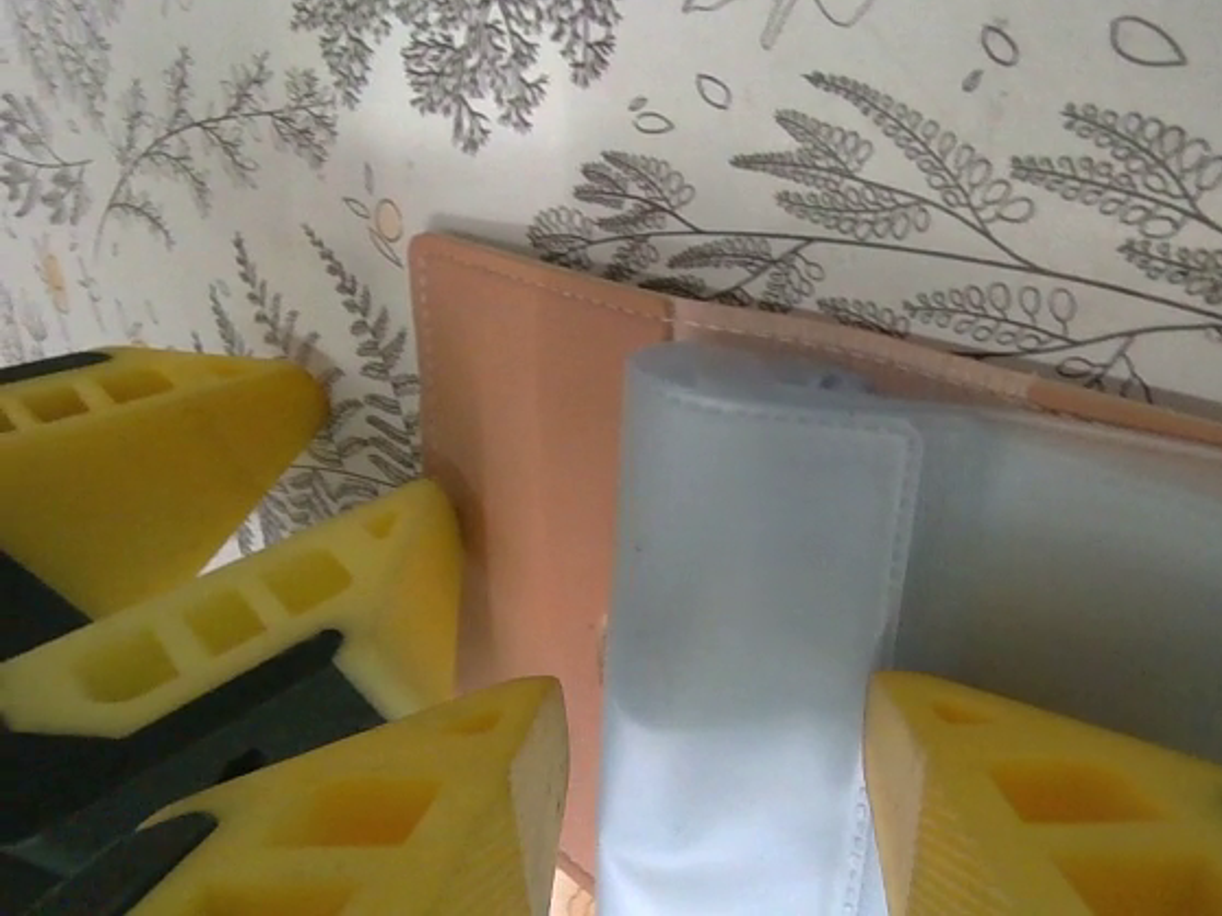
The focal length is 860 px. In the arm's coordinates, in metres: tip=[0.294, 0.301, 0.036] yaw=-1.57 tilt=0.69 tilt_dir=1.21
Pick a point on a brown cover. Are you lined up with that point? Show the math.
Brown cover: at (527, 342)
Going straight down, the gripper lands at: (759, 682)
Gap right in the image ≈ -0.048 m
Gap up in the image ≈ 0.035 m
Image right, in the arm's axes = (cos(yaw), sin(yaw)) = (cos(-1.57), sin(-1.57)) = (0.001, -1.000)
Image up, in the arm's axes = (-sin(yaw), cos(yaw)) = (1.000, 0.001)
Move = gap right × image right + gap up × image up = -0.048 × (0.001, -1.000) + 0.035 × (1.000, 0.001) = (0.035, 0.048) m
New position = tip + move = (0.294, 0.301) + (0.035, 0.048) = (0.329, 0.349) m
Length of the move = √(0.035² + 0.048²) = 0.059 m
Lined up (within 0.02 m)? 0.059 ≥ 0.02, so no
